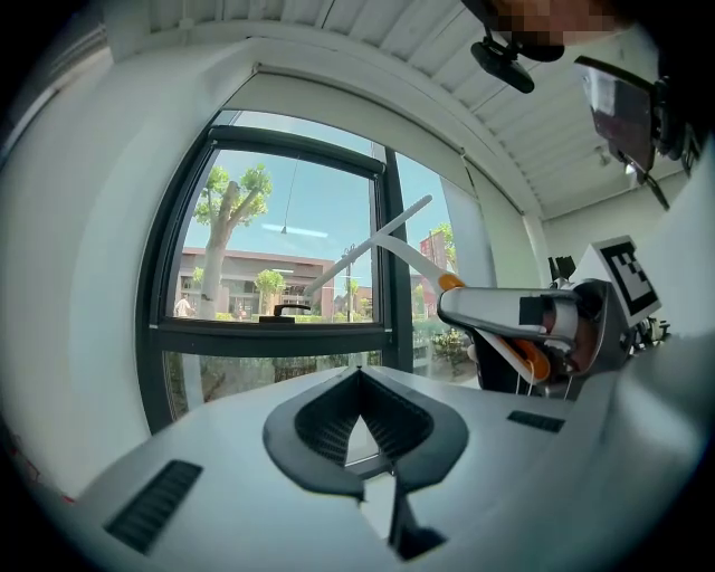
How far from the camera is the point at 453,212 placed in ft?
3.25

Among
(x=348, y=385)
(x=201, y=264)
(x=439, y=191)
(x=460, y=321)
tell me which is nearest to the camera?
(x=348, y=385)

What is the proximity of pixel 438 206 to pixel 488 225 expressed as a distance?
0.57m

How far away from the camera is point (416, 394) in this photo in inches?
2.72

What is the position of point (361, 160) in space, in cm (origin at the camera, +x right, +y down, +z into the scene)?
(2.4, -61.9, 71.6)

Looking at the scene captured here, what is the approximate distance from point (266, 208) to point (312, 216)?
7.67 inches

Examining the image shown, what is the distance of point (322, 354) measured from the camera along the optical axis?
21.67 inches

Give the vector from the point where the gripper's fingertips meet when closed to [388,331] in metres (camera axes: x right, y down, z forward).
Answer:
(0.119, 0.126, 0.545)

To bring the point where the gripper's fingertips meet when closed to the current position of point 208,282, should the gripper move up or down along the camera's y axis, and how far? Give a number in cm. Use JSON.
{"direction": "up", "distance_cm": 6.9}

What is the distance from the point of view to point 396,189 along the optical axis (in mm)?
762

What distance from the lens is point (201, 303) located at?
1.552 ft

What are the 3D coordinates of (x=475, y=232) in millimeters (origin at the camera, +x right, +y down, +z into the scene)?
(873, -393, 1062)

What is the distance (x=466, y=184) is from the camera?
1.07m

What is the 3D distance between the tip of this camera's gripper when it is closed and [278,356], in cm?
49.4

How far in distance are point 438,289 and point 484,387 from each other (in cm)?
11.0

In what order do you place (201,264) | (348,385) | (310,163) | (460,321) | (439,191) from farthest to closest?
(439,191)
(310,163)
(201,264)
(460,321)
(348,385)

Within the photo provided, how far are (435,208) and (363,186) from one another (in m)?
0.46

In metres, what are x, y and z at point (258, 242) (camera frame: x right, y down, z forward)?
(-0.377, -0.167, 0.588)

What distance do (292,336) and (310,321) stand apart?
10.6 centimetres

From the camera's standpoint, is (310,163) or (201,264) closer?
(201,264)

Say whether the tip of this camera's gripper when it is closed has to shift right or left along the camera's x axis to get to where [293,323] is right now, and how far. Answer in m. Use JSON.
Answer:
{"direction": "left", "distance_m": 0.224}

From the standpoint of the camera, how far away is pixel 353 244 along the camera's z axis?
74.9 centimetres

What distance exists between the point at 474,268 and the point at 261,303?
1.23 metres

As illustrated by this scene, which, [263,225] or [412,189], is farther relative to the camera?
[412,189]

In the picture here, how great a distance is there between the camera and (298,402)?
0.213 feet

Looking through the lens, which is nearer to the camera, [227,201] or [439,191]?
[227,201]

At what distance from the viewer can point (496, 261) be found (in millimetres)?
1065
